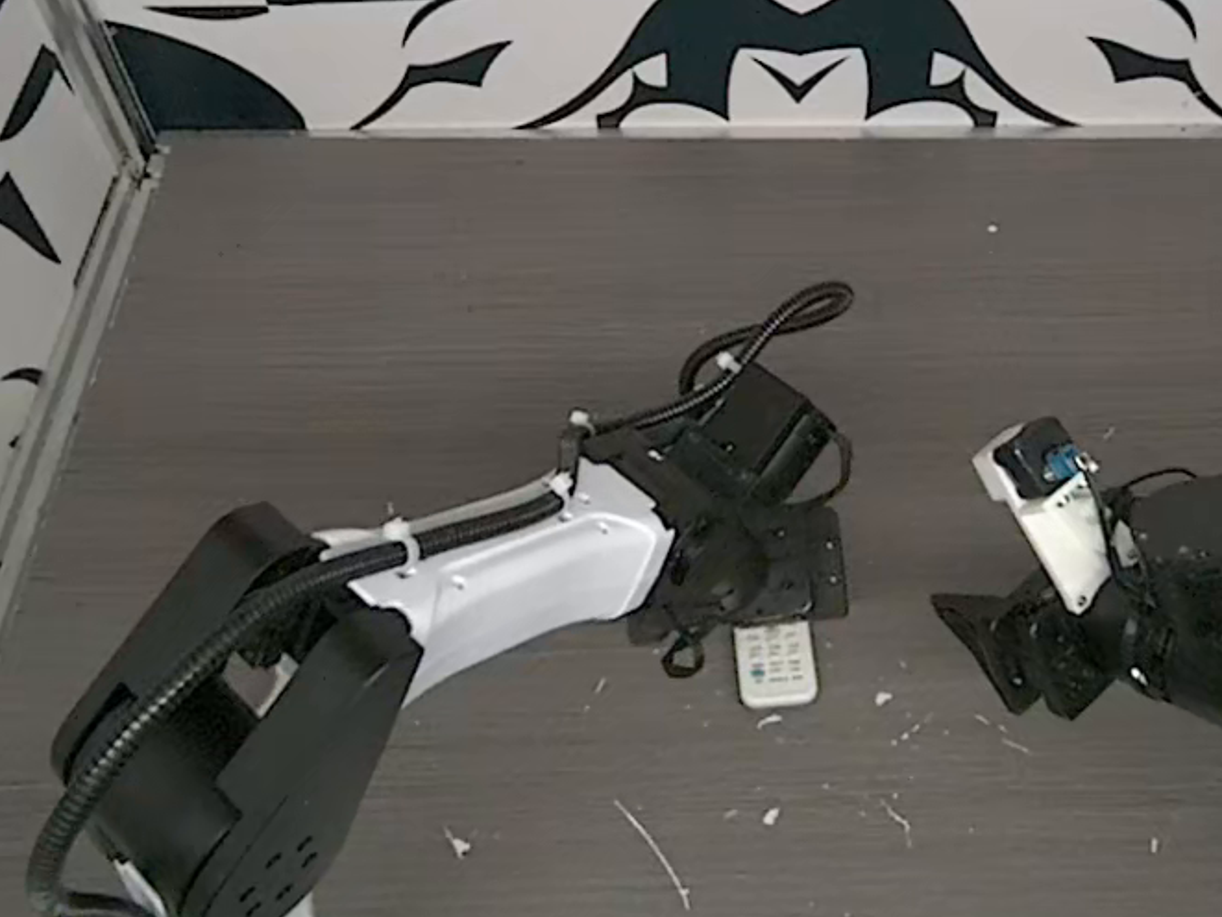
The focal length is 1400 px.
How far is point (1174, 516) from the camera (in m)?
0.614
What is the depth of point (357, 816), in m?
0.508
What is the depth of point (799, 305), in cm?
76.2
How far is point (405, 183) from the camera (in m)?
1.238
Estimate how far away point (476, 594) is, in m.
0.542
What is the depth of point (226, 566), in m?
0.496
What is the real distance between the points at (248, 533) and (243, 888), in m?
0.120
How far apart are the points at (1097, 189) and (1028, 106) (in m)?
0.101
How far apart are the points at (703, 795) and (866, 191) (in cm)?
57.2
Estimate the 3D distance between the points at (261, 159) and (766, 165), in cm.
44.5
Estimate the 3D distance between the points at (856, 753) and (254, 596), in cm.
48.0
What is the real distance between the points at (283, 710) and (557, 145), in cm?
81.3
